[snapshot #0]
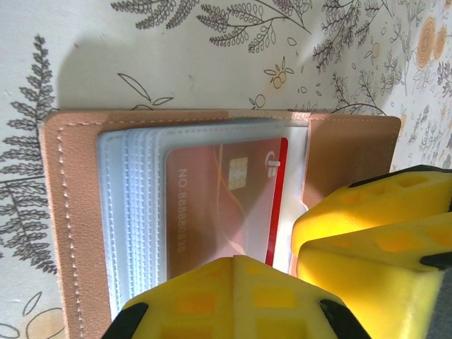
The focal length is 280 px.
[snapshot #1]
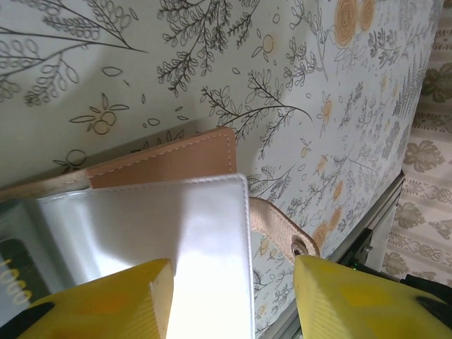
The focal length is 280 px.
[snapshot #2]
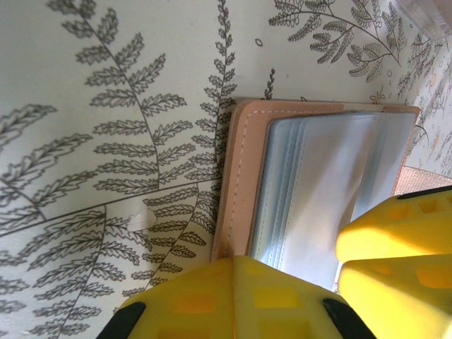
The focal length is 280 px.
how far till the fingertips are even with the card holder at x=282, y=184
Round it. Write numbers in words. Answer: one centimetre
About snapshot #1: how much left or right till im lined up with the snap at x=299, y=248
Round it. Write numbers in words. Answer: right by three centimetres
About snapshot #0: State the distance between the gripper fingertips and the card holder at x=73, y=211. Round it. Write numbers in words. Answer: five centimetres
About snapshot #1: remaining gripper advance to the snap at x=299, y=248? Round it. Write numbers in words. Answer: two centimetres
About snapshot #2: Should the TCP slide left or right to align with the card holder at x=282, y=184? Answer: right
